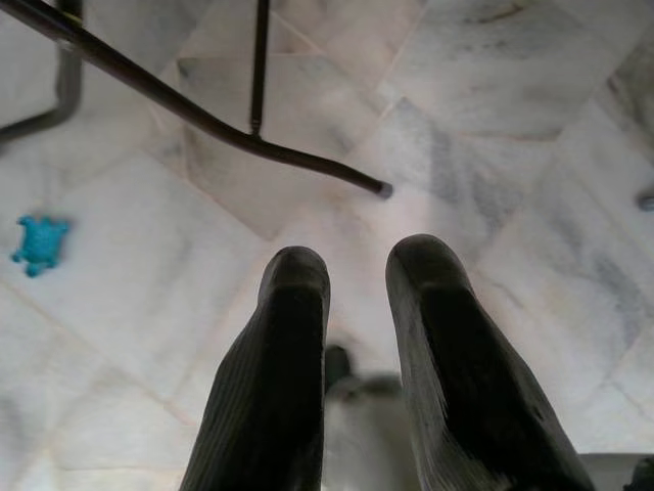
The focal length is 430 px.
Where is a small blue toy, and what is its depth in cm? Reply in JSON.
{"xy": [40, 242], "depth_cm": 63.3}
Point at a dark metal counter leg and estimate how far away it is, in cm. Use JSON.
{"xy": [205, 114], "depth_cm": 44.8}
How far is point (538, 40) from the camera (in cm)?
81.1
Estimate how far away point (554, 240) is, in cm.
67.9
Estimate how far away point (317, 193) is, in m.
0.666
